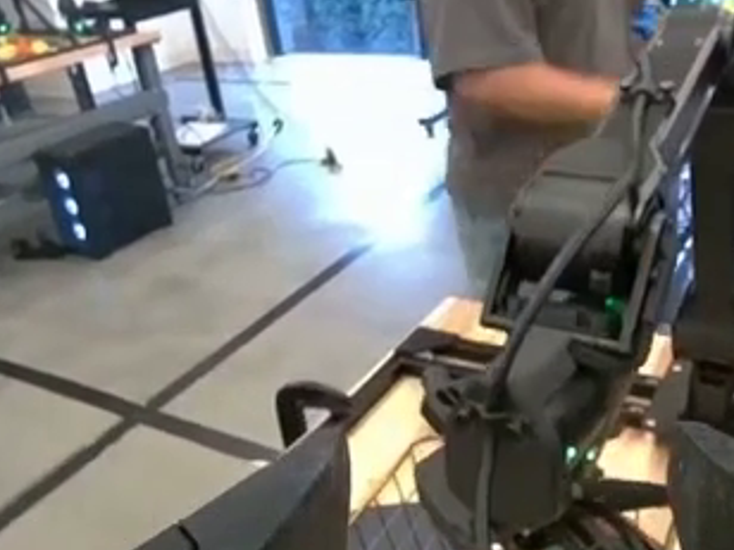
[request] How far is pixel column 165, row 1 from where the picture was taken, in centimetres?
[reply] 424.6 centimetres
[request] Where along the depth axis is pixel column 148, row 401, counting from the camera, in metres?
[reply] 2.536 metres
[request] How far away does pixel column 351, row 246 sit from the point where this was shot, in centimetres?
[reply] 345.1 centimetres
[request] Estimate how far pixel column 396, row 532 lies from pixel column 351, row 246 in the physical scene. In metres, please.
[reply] 2.765 metres
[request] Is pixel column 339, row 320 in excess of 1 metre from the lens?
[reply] yes
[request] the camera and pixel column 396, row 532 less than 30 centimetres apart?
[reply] no
